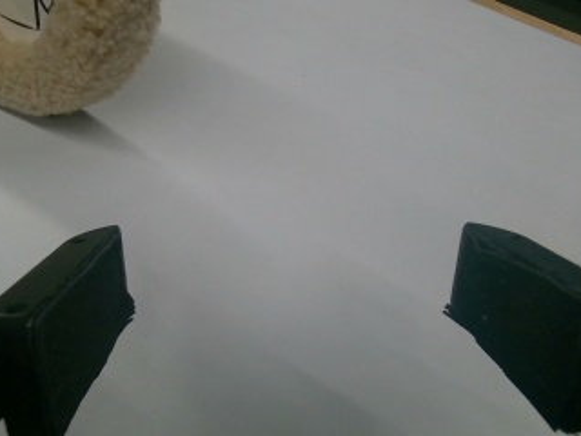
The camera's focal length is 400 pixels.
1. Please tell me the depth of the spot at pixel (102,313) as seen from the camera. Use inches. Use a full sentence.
The spot at pixel (102,313) sits 3.0 in from the camera.
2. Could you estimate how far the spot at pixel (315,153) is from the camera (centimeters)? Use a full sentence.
Measured from the camera, the spot at pixel (315,153) is 18.9 cm away.
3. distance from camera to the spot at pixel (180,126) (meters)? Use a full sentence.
The range from the camera to the spot at pixel (180,126) is 0.175 m.
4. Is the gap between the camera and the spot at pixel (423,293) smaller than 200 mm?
yes
